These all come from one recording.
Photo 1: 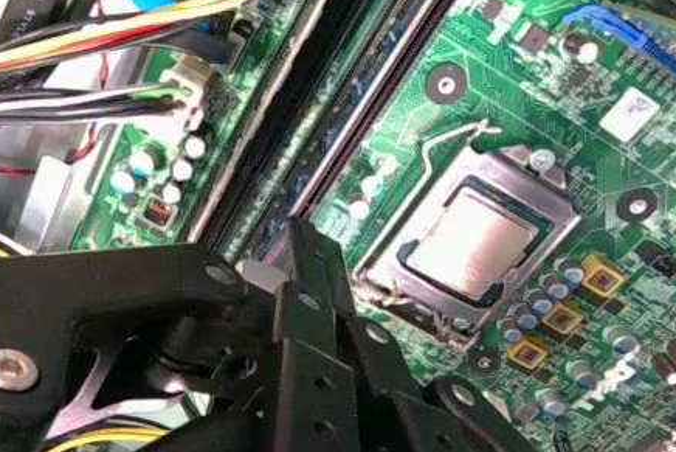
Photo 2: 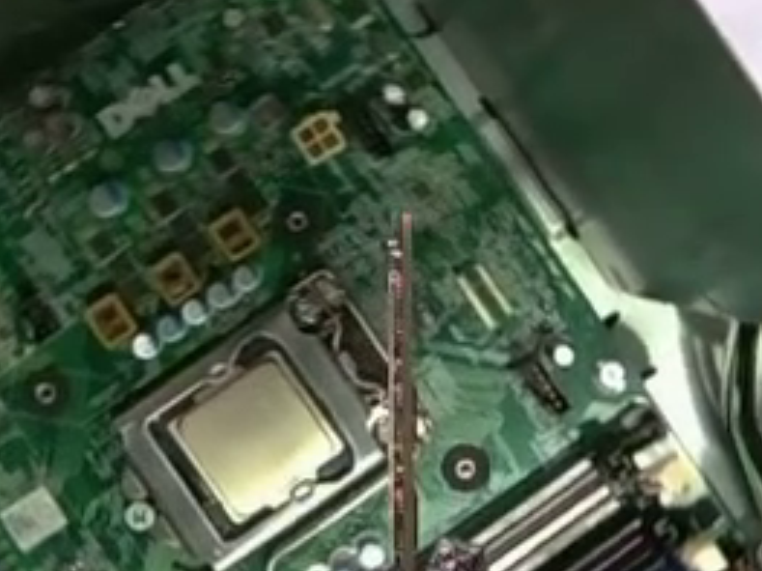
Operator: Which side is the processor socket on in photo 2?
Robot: left
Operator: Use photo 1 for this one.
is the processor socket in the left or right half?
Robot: right
